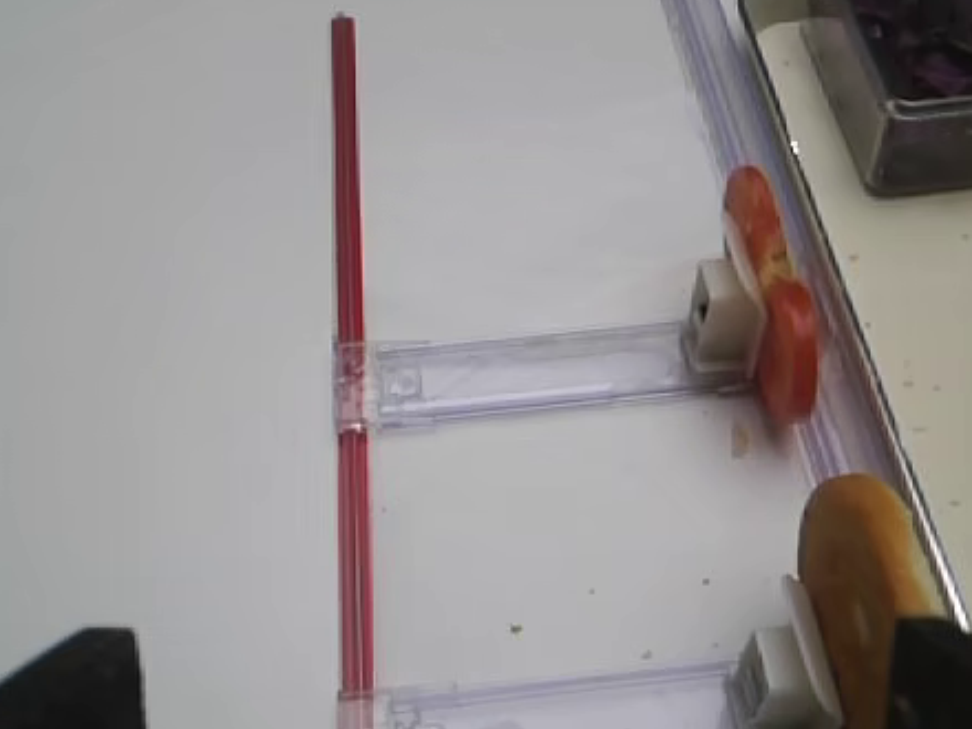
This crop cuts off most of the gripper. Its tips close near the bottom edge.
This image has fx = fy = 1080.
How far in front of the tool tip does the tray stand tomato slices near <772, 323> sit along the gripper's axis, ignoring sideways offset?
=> approx. 24.1 cm
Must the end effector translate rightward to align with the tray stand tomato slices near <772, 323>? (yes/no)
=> yes
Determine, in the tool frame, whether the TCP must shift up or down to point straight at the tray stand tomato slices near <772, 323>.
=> down
